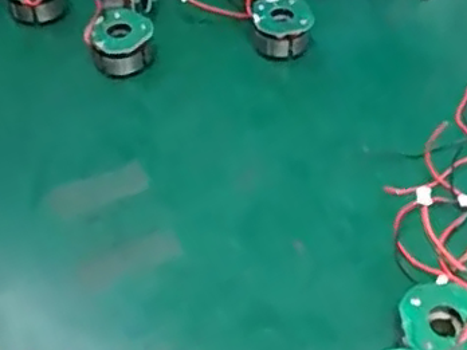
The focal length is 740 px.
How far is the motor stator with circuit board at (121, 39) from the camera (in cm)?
37.5
